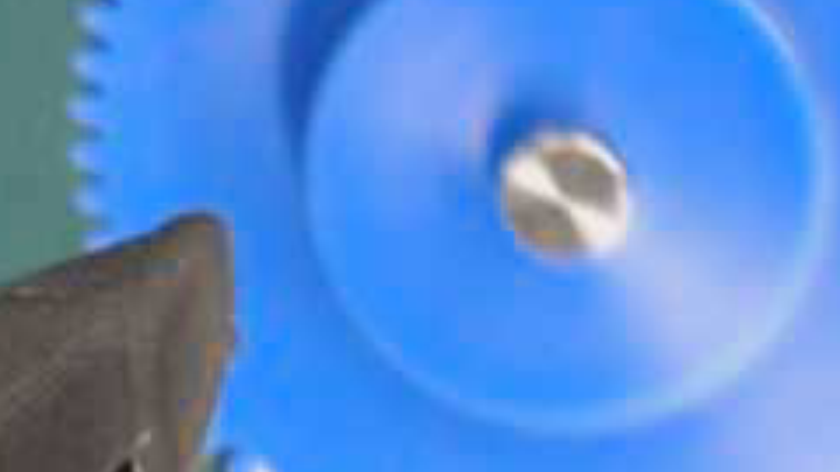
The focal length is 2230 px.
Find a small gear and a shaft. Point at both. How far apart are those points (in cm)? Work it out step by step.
Small gear: at (579, 113), depth ≈ 21.4 cm
Shaft: at (565, 194), depth ≈ 21.3 cm
Offset across the image ≈ 0.8 cm
Depth offset = 21.4 - 21.3 = 0.1 cm
Total distance = √(offset across the image² + depth offset²) = √(0.8² + 0.1²) = 0.8 cm
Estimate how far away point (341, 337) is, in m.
0.229
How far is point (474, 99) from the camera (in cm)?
21.4
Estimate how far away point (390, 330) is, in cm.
22.2
